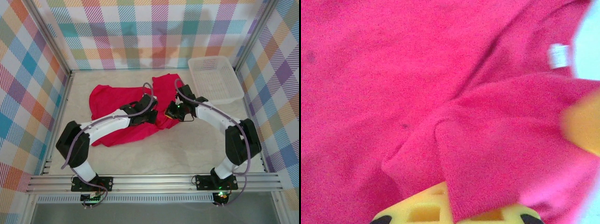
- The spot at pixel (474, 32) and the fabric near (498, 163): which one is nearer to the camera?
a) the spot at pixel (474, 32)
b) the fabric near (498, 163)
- b)
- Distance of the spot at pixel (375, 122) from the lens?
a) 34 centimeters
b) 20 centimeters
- b)
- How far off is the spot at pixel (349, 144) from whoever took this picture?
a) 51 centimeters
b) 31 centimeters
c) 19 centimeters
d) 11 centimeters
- c)
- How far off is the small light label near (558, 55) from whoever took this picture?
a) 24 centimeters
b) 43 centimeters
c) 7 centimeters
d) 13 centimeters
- a)
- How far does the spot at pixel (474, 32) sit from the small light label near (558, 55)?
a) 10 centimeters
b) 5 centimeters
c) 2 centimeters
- a)
